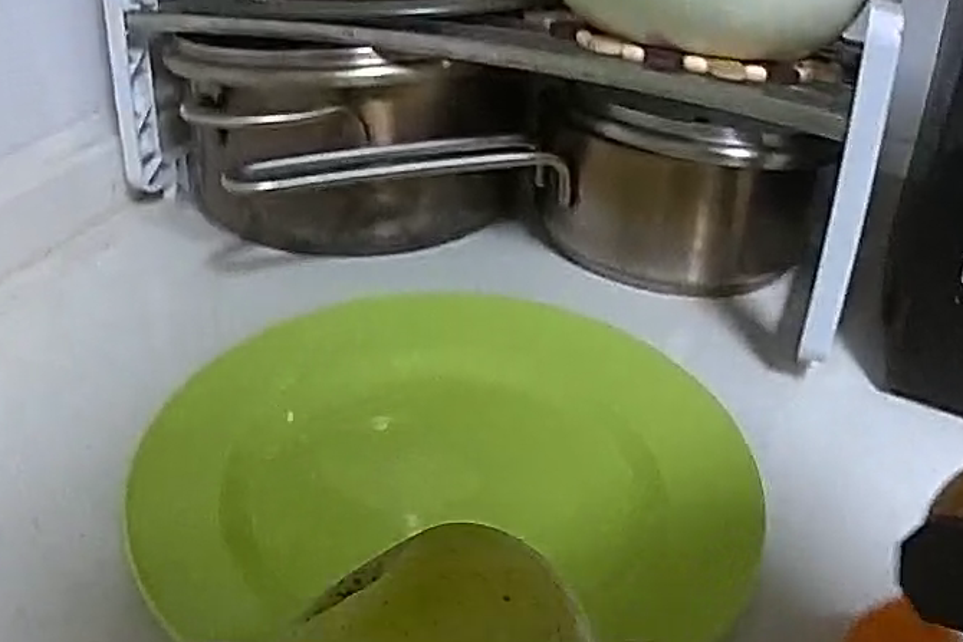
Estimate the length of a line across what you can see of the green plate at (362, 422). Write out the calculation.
Physical size ≈ 22.4 cm
Opposite edges: (132, 466), (760, 486)
Apparent size = √((760 - 132)² + (486 - 466)²) = 628 px
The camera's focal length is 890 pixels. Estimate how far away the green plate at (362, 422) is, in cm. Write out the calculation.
Depth = focal length × physical size / apparent size = 890 × 22.4 / 628 = 31.7 cm
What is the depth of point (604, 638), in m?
0.256
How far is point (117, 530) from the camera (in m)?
0.308
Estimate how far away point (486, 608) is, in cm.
10.7
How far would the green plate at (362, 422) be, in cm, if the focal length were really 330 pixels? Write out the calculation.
Depth = focal length × physical size / apparent size = 330 × 22.4 / 628 = 11.8 cm
